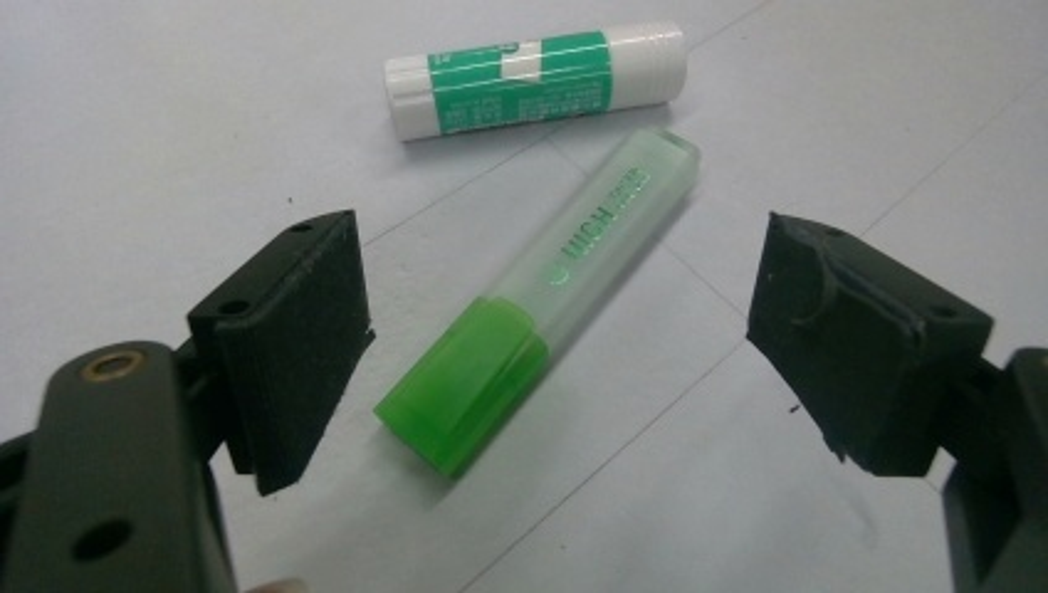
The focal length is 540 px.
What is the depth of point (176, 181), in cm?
17.5
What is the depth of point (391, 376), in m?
0.143
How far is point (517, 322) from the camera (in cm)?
13.4
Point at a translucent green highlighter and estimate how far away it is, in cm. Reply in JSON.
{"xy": [468, 384], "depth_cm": 12.7}
